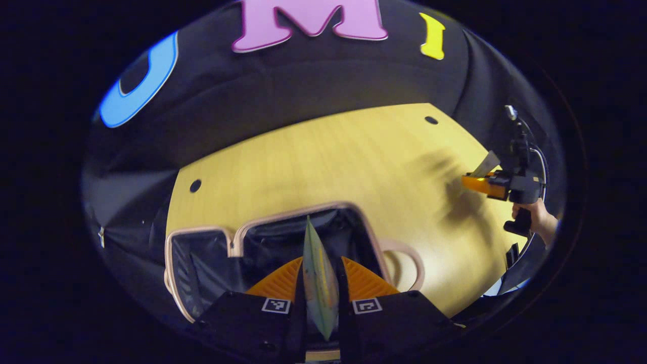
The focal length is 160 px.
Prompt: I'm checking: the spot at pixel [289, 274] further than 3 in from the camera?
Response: Yes

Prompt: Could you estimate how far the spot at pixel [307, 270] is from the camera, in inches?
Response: 4.2 in, roughly.

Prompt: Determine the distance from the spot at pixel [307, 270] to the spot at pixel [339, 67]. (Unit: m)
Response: About 0.422 m.

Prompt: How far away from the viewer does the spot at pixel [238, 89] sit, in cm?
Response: Looks like 25.5 cm.

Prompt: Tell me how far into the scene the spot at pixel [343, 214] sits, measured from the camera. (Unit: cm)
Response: Maybe 23.7 cm.

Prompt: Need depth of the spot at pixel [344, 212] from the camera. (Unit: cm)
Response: Roughly 23.7 cm from the viewpoint.

